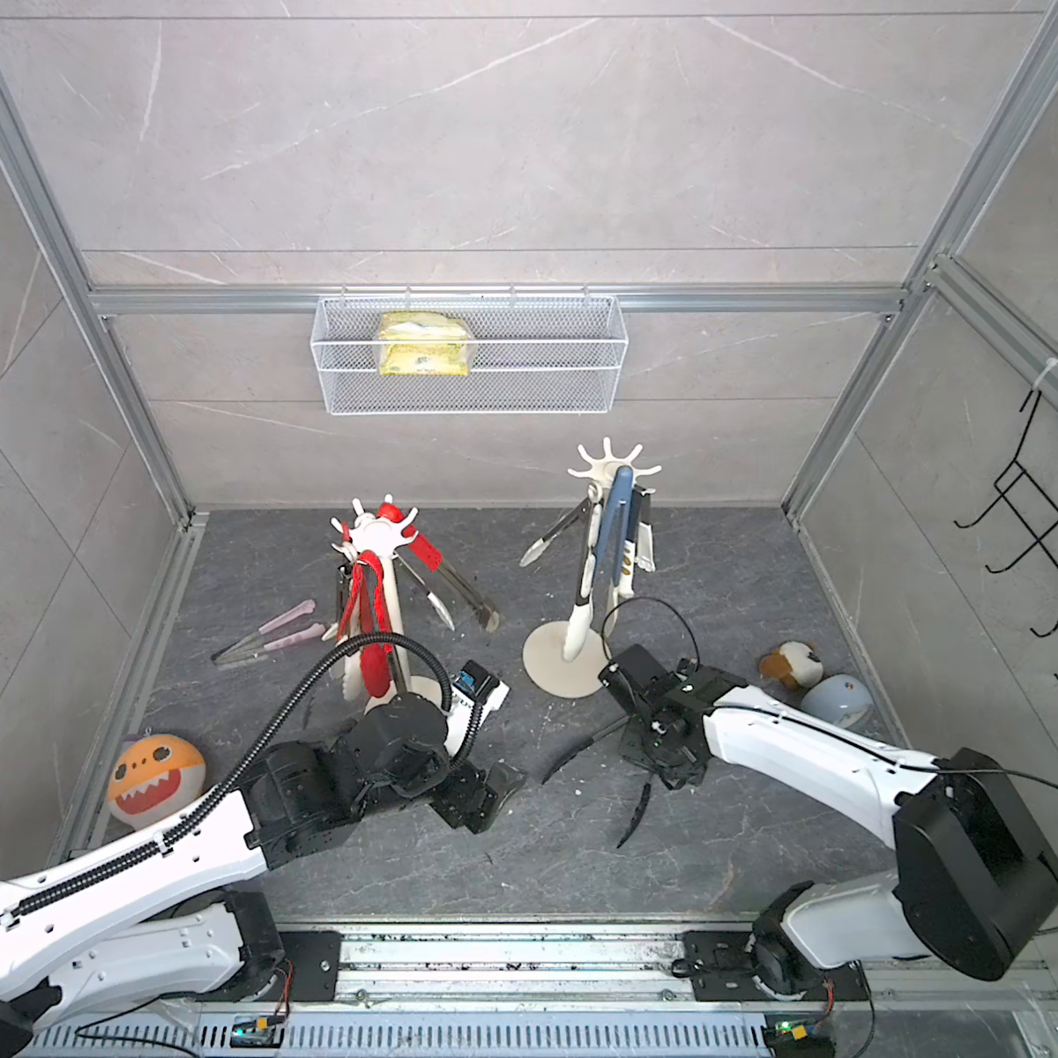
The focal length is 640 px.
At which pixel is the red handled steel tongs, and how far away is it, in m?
(434, 561), 0.750 m
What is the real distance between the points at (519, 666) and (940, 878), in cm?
63.2
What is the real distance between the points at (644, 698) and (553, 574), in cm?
46.0
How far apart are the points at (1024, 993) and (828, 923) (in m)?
0.381
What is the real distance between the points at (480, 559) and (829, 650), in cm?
58.9
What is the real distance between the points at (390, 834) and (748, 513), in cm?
87.9
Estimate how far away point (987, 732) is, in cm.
84.7
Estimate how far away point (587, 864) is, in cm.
82.6
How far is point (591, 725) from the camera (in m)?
0.949
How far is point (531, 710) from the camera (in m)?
0.966
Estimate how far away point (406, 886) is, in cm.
81.4
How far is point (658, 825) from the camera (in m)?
0.860
